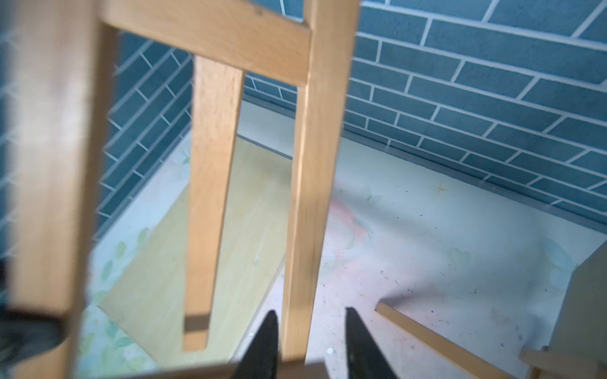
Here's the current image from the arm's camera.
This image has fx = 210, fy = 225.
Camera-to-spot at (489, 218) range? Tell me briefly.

It's roughly 17.0 inches from the lens.

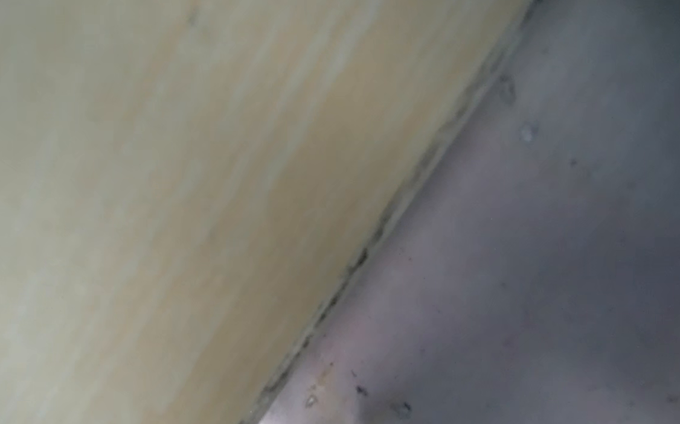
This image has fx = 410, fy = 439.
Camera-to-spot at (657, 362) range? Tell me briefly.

It's roughly 3.7 inches from the lens.

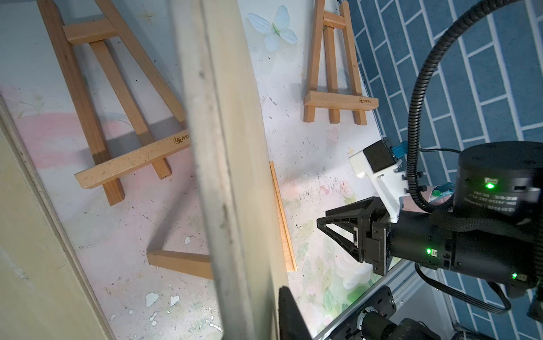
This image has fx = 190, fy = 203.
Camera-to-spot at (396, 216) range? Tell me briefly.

It's roughly 9.5 inches from the lens.

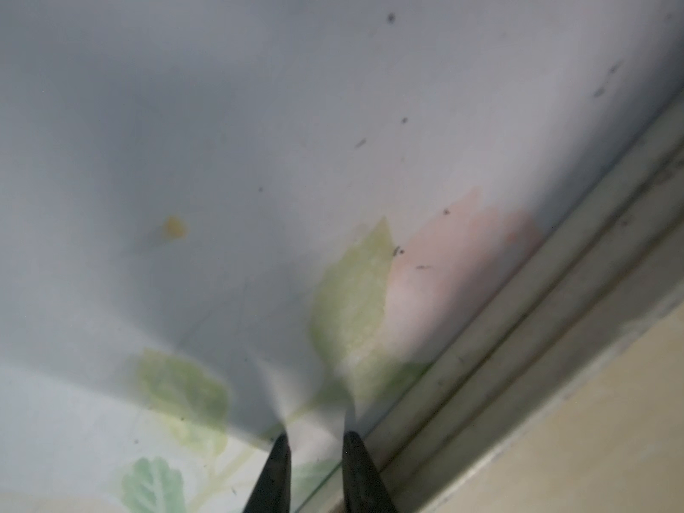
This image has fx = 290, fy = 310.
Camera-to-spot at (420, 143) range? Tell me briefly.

It's roughly 2.3 inches from the lens.

